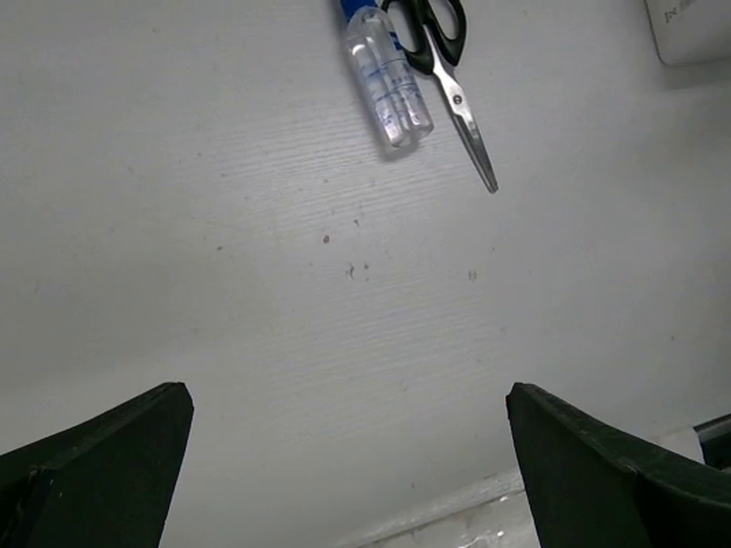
Which answer, left or right, is the true side of the gripper where the scissors sits in the camera view?
A. left B. right
B
If the scissors were moved to the opposite side of the gripper, would it then be to the right of the gripper from the camera's view?
A. no B. yes
A
